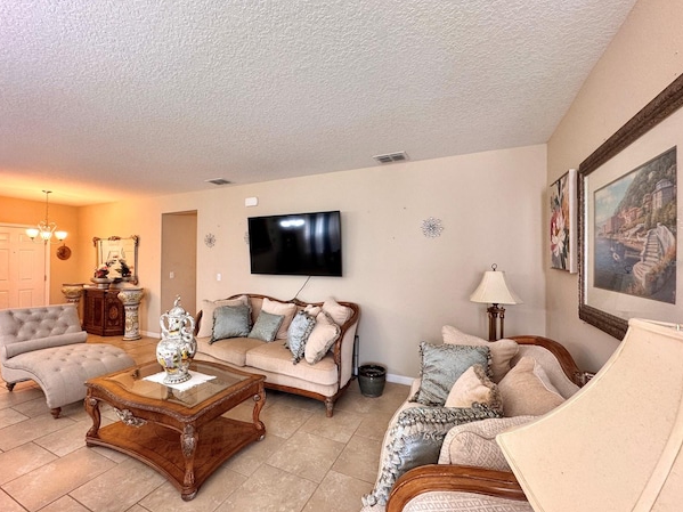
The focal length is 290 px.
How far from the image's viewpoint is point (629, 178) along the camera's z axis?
133 cm

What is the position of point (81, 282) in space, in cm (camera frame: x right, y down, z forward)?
(-574, 58, 629)

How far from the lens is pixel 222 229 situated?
4.55 m

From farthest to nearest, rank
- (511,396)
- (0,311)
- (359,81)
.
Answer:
(0,311), (359,81), (511,396)

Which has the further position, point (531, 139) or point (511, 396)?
point (531, 139)

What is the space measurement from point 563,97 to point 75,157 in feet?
15.1

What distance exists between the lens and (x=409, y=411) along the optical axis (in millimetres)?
1167

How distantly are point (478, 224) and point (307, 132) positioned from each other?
6.43 ft

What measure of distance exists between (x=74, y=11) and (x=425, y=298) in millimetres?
3345

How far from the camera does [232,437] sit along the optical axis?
2.20 meters

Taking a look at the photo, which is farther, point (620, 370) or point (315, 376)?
point (315, 376)

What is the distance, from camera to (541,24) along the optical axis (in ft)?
4.79

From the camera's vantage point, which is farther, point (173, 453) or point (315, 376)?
point (315, 376)

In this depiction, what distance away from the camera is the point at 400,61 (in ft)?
5.59

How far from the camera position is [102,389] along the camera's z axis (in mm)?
2023

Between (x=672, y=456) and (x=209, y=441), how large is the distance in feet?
8.16

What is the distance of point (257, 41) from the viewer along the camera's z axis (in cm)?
154

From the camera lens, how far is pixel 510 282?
3008 mm

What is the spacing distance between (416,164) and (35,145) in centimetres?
391

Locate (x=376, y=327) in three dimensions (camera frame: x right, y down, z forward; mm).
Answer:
(417, 867, 3533)

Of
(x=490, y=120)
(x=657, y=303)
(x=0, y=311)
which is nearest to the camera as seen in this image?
(x=657, y=303)

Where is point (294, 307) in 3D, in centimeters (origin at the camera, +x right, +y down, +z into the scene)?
(-59, 64, 363)

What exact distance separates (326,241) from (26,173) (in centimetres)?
405
